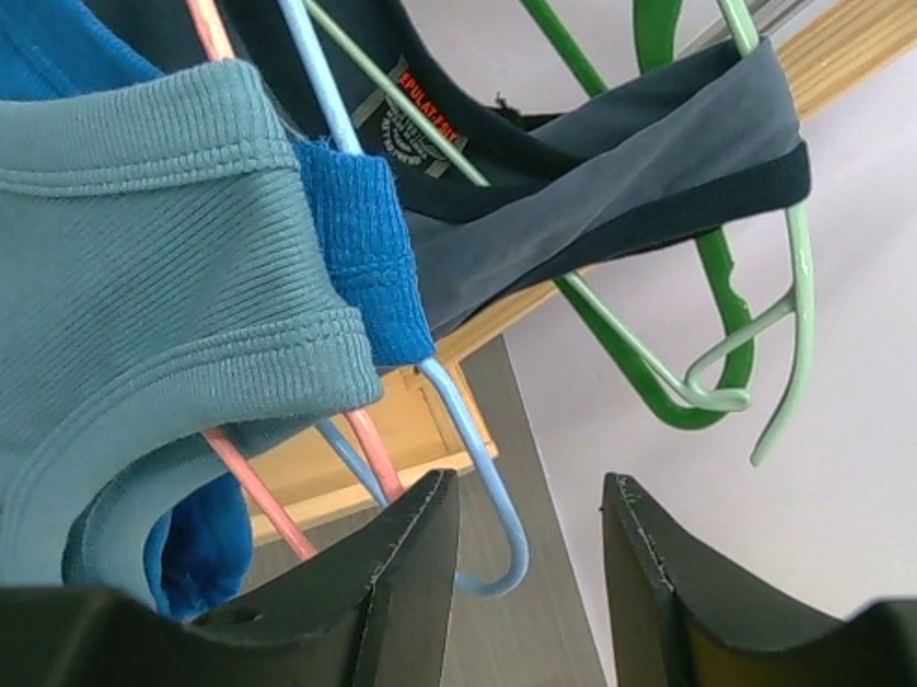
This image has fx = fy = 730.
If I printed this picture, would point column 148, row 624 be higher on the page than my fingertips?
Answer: no
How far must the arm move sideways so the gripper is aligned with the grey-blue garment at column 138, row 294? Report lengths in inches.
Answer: left: 2.9 inches
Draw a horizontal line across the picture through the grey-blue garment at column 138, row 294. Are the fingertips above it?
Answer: no
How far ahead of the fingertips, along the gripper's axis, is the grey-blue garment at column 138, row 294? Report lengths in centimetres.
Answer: 2.2 centimetres
